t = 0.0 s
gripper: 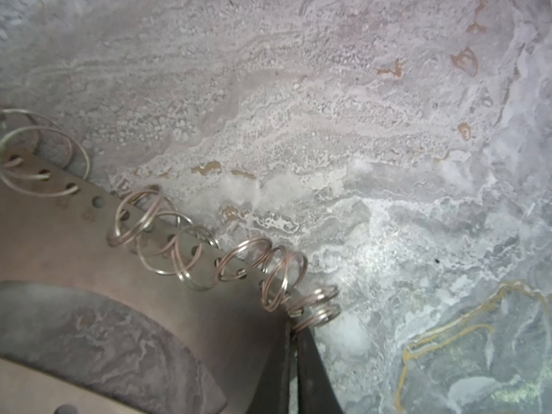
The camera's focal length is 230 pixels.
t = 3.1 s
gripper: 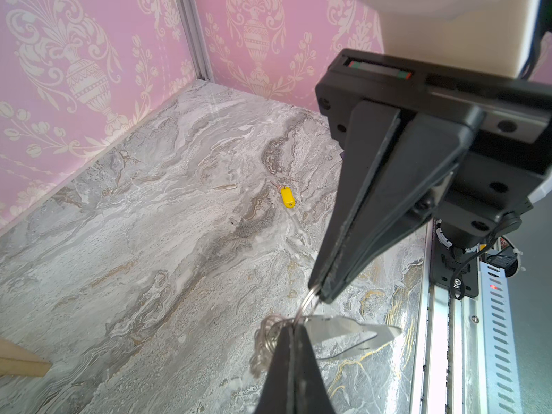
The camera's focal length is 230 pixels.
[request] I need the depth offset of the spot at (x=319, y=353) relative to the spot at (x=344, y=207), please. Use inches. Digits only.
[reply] 9.0
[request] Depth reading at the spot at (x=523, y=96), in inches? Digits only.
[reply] 3.0
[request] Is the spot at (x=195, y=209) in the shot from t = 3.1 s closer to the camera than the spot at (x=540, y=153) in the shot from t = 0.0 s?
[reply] No.
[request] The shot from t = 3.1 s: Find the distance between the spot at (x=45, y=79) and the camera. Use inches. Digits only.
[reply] 18.4
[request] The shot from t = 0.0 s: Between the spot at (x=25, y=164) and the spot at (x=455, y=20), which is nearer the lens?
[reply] spot at (x=25, y=164)
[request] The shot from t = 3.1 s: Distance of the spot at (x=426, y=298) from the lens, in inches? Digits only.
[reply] 13.9
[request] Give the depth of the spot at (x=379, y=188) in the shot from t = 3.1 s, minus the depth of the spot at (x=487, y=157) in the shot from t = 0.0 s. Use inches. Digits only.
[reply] -0.9
